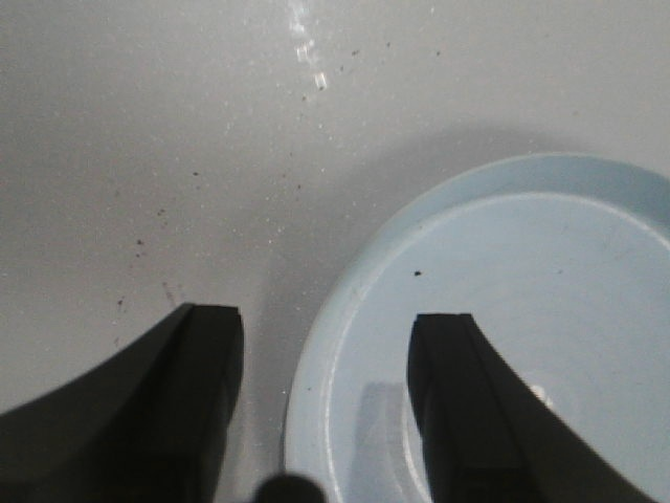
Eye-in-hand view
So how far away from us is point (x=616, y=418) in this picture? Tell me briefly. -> About 18.6 cm from the camera.
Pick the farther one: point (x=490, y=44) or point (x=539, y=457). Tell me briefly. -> I'd go with point (x=490, y=44).
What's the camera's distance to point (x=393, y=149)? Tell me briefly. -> It's roughly 17.7 cm from the lens.
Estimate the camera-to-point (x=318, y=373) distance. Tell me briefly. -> Roughly 17.2 cm from the viewpoint.
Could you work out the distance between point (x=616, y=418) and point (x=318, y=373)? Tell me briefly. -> approx 10.9 cm
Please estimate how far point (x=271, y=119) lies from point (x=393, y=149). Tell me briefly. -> They're about 4.3 cm apart.
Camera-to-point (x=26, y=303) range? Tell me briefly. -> It's 16.1 cm away.
